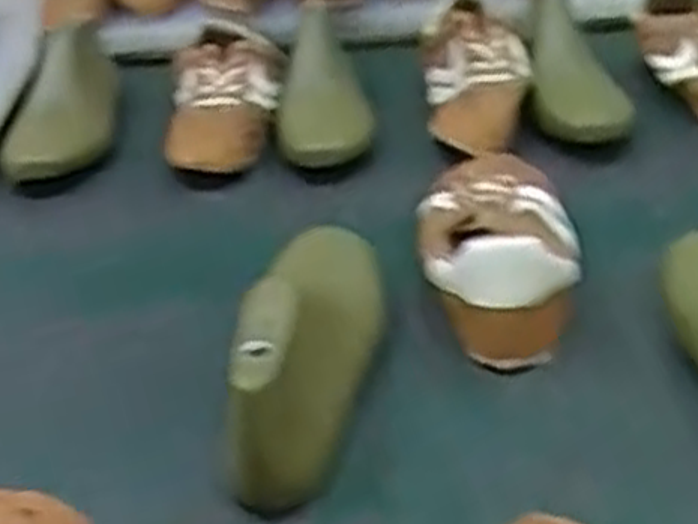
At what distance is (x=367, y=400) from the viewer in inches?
27.98

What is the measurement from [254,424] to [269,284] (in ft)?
0.285

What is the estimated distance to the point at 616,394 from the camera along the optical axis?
0.687 meters

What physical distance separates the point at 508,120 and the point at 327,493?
1.650 ft

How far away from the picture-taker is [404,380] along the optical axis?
73.8 cm

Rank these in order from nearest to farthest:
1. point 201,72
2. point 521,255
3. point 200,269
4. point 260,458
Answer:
1. point 260,458
2. point 521,255
3. point 200,269
4. point 201,72

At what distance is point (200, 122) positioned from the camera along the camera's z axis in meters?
1.010

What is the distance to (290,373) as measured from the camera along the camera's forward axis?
0.617 metres

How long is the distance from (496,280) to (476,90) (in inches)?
14.35

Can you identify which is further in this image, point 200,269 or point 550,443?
point 200,269

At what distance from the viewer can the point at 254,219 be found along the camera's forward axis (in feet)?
2.938

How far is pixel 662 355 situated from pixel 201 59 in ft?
1.831

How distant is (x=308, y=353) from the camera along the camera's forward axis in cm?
63.6

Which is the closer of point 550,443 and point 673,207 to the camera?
point 550,443

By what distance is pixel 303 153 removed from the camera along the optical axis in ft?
3.155

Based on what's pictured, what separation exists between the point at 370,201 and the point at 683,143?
29.5 cm

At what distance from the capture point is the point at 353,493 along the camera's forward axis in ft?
2.076

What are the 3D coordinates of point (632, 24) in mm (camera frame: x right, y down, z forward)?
(292, -244, 1152)

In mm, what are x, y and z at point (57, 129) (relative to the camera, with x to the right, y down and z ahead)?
(-272, -124, 1048)

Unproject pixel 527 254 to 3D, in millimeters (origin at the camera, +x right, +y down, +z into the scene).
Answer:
(113, -5, 708)

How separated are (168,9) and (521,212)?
0.607m

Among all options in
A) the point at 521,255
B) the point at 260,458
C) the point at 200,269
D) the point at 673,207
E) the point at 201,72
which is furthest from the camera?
the point at 201,72

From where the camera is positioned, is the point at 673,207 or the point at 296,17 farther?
the point at 296,17
